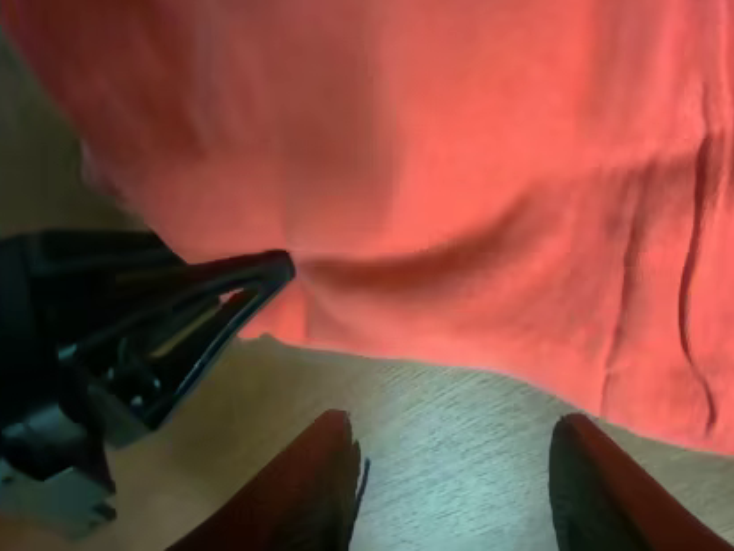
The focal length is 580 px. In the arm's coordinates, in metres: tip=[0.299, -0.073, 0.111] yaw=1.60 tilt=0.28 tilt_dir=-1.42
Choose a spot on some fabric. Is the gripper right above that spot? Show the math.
Fabric: pixel (521, 109)
Spot straight below the gripper: (548, 183)
Offset right in the image: about -0.010 m
Offset up in the image: about 0.025 m
Image right, in the arm's axes = (cos(yaw), sin(yaw)) = (cos(1.60), sin(1.60)) = (-0.029, 1.000)
Image up, in the arm's axes = (-sin(yaw), cos(yaw)) = (-1.000, -0.029)
Move = offset right * image right + offset up * image up = -0.010 * (-0.029, 1.000) + 0.025 * (-1.000, -0.029) = (-0.025, -0.011) m
Goal = tip + move = (0.299, -0.073) + (-0.025, -0.011) = (0.274, -0.084) m
Length of the move = sqrt((-0.025)^2 + (-0.011)^2) = 0.027 m
Lined up (within 0.02 m)? 0.027 >= 0.02, so no
